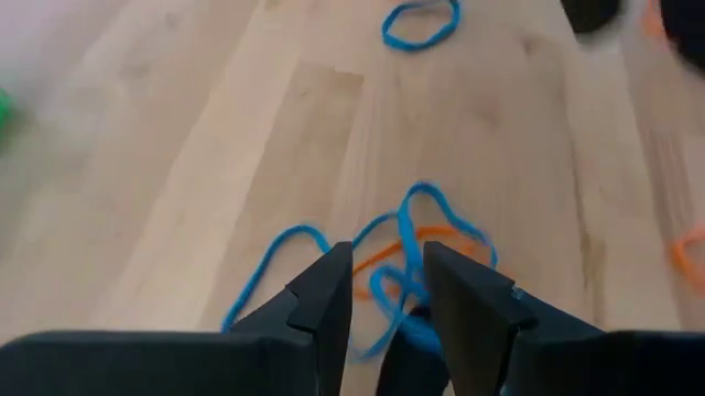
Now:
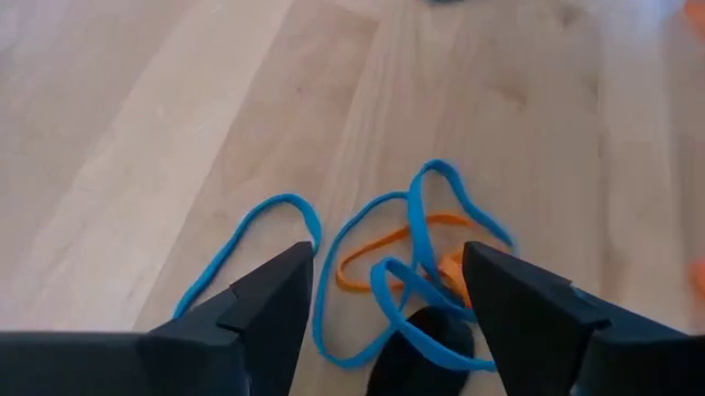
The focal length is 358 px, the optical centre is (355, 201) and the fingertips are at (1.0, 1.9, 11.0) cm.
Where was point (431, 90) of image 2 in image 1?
[413, 124]
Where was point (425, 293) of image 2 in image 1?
[419, 293]
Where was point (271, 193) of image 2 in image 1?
[289, 224]
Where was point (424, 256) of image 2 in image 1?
[415, 264]
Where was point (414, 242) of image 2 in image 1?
[406, 253]
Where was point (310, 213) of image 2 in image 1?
[321, 238]
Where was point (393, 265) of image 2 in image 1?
[389, 273]
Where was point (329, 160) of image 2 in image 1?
[333, 193]
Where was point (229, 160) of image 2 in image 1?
[255, 201]
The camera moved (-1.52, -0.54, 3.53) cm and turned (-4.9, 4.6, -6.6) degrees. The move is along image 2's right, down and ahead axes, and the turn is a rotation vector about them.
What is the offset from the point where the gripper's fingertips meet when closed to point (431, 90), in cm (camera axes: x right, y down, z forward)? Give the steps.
Match in image 1: (413, 124)
Lens distortion: small
Without the rotation = (413, 124) rotated by (4.9, -4.6, 6.6) degrees = (395, 98)
Disparity in x = 395 - 431 = -36 px
Pixels from centre = 395 - 355 = 40 px
Depth = (focal length × move right - pixels from centre × move ahead) / disparity = (358 × (-1.52) - 40 × 3.53) / (-36) = (-544.16 - 141.2) / (-36) = -685.36 / (-36) = 19.0 cm
Right of the camera = (x - centre x) × depth / focal length = (431 - 355) × 19.0 / 358 = 4.0 cm
Down from the camera = (y - centre y) × depth / focal length = (90 - 201) × 19.0 / 358 = -5.9 cm
From the fingertips = (right, down, depth) - fingertips = (4.0, -5.9, 19.0) - (1.0, 1.9, 11.0) = (3.0, -7.8, 8.0) cm
Between the fingers? no
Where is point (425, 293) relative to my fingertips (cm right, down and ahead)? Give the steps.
Match in image 1: (419, 293)
Lens distortion: small
Without the rotation = (419, 293) rotated by (4.9, -4.6, 6.6) degrees = (380, 265)
Disparity in x = 380 - 425 = -45 px
Pixels from centre = 380 - 355 = 25 px
Depth = (focal length × move right - pixels from centre × move ahead) / disparity = (358 × (-1.52) - 25 × 3.53) / (-45) = (-544.16 - 88.25) / (-45) = -632.41 / (-45) = 14.1 cm
Right of the camera = (x - centre x) × depth / focal length = (425 - 355) × 14.1 / 358 = 2.8 cm
Down from the camera = (y - centre y) × depth / focal length = (293 - 201) × 14.1 / 358 = 3.6 cm
From the fingertips = (right, down, depth) - fingertips = (2.8, 3.6, 14.1) - (1.0, 1.9, 11.0) = (1.8, 1.7, 3.1) cm
Between the fingers? no
